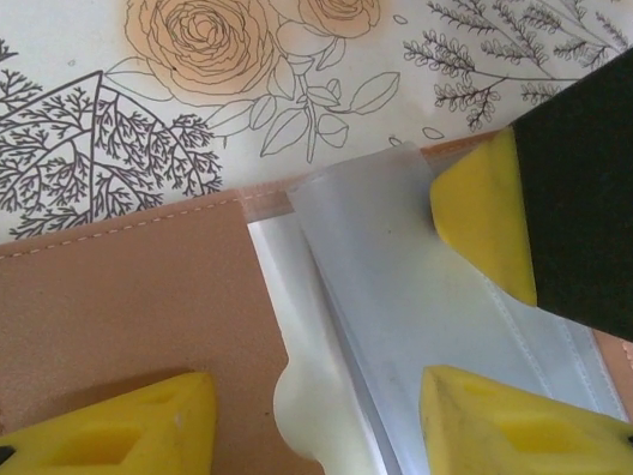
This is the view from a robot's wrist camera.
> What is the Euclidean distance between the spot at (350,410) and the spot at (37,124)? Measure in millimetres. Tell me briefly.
Somewhere around 97 millimeters.
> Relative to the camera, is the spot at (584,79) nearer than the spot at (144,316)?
Yes.
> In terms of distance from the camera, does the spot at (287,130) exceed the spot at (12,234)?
Yes.
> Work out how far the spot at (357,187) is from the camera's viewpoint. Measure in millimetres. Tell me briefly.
Around 121 millimeters.
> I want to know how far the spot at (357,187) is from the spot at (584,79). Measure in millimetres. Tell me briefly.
approx 58 millimeters
